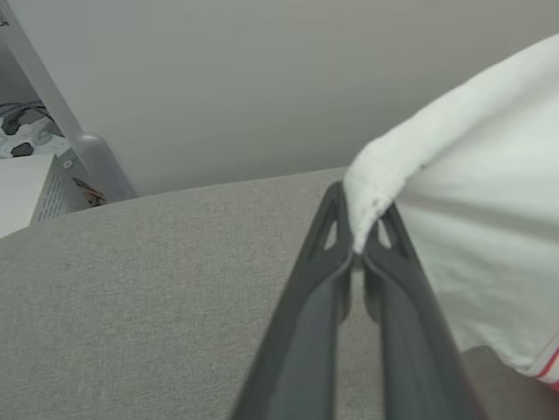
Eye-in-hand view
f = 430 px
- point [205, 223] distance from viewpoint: 39.9 cm
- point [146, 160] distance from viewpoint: 70.8 cm
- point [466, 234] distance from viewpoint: 11.6 cm
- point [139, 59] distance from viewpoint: 55.3 cm
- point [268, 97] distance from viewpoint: 60.4 cm
